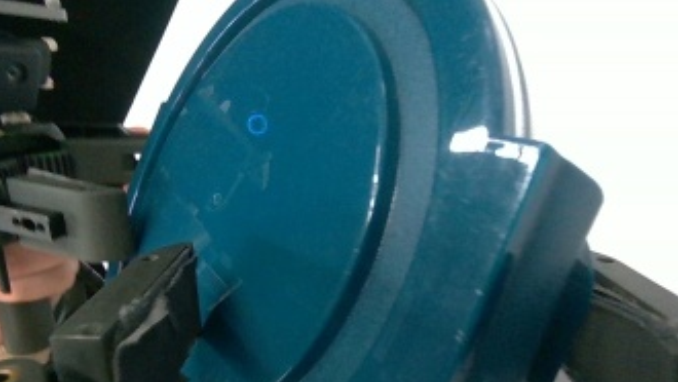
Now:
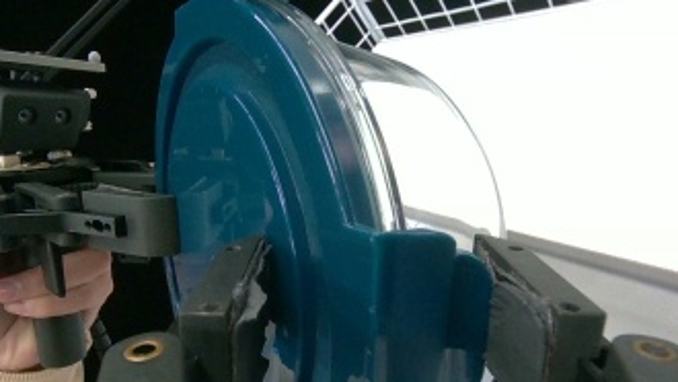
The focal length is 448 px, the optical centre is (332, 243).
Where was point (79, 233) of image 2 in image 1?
moved
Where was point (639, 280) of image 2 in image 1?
out of view
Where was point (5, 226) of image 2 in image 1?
moved
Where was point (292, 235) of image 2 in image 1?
moved
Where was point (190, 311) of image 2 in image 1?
on the gripper
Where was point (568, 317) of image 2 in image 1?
on the gripper
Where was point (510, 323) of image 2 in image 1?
on the gripper
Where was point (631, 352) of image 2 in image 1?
on the gripper
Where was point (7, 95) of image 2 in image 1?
moved
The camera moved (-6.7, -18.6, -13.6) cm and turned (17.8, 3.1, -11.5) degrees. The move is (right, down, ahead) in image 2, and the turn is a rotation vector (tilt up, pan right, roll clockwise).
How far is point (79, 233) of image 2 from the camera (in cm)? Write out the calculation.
Same point in image 1: it moved, so can't triangulate
Depth by eye ≈ 18.6 cm
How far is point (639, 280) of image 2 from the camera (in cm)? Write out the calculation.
Same point in image 1: out of view, so can't triangulate
Depth by eye ≈ 32.4 cm
